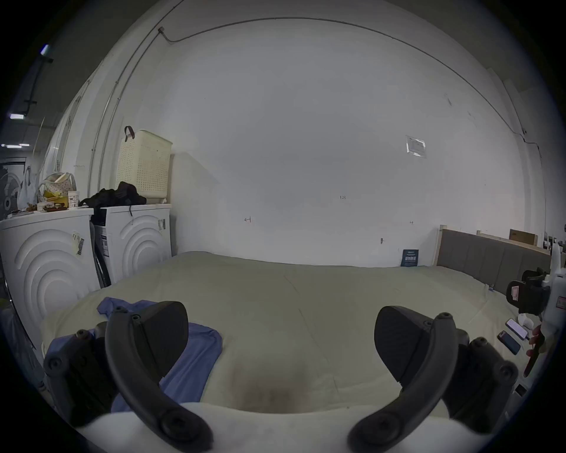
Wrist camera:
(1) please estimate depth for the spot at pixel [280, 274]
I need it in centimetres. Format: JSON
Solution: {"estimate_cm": 90.5}
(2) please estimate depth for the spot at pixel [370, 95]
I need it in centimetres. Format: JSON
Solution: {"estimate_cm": 95.6}
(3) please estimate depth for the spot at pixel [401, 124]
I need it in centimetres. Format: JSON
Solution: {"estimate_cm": 96.5}
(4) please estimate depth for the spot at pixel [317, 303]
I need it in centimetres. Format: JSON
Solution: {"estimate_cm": 60.2}
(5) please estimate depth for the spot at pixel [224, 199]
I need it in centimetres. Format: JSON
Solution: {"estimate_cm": 114.6}
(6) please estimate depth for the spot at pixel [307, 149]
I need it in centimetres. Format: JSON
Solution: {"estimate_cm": 106.3}
